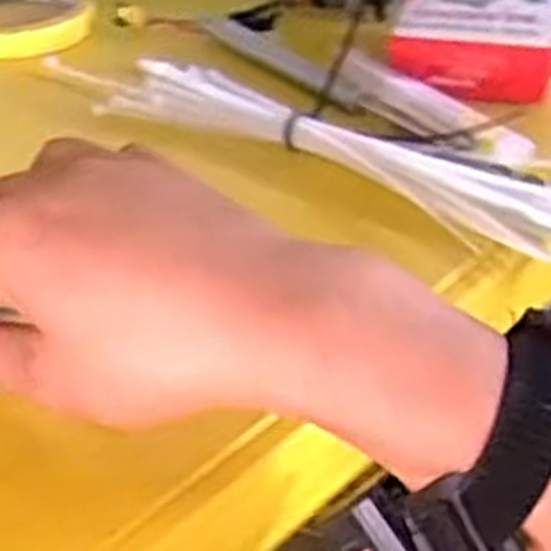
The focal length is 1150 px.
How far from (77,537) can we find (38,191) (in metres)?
0.11

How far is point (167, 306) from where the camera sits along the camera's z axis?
0.32 metres

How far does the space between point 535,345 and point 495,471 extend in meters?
0.04

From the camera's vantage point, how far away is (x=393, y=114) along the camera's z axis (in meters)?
0.57

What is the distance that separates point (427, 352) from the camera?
318mm

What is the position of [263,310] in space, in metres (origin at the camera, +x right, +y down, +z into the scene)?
(-0.003, 0.010, 0.315)

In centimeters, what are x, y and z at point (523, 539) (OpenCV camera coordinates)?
(7.1, 7.5, 32.2)

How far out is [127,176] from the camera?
35.1cm

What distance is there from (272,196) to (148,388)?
0.21m

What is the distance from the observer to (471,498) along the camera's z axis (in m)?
0.32

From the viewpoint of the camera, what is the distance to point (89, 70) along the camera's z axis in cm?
60.4

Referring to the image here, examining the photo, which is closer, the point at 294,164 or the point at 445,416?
the point at 445,416

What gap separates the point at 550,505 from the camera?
31.1 cm

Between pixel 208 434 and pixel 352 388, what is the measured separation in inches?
3.20

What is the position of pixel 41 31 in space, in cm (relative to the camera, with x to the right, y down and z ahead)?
(-12.9, -13.5, 64.6)

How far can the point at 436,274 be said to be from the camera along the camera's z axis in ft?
1.54

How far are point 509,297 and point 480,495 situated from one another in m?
0.17

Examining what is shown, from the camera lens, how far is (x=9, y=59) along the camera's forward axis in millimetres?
624

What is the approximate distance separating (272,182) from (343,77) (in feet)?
0.29

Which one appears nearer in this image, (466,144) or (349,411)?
(349,411)
